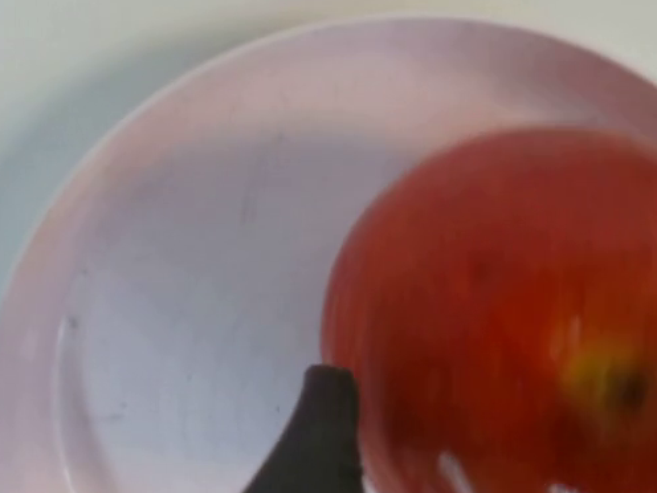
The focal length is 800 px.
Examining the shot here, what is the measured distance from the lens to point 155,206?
0.19 meters

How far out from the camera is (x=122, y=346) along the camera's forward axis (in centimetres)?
19.7

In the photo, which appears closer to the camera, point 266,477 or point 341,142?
point 266,477

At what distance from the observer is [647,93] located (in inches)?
7.17

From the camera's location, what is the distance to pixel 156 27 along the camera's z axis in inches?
7.18

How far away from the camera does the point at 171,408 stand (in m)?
0.20

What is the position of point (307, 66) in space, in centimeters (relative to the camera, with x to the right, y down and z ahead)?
(-0.5, -4.0, 17.7)

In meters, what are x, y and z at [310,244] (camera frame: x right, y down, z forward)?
(-0.004, 0.000, 0.193)

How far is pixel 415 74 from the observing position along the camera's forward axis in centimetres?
18.0

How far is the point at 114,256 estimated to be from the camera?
0.624ft

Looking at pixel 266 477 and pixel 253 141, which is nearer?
pixel 266 477

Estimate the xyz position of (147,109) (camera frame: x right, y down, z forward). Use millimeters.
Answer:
(-38, -29, 167)

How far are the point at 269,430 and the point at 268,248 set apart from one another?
0.158ft

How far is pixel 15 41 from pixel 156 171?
0.04 m

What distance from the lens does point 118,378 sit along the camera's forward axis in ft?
0.65

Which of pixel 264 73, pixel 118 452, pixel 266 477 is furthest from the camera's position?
pixel 118 452

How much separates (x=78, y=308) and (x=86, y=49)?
6.1 centimetres

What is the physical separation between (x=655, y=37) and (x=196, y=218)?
113 mm

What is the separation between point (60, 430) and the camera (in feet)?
0.64

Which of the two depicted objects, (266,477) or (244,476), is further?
(244,476)

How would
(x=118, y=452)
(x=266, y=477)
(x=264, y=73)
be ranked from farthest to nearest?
1. (x=118, y=452)
2. (x=264, y=73)
3. (x=266, y=477)

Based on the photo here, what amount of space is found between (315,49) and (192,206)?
47 millimetres

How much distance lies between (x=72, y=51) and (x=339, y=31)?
6.2cm
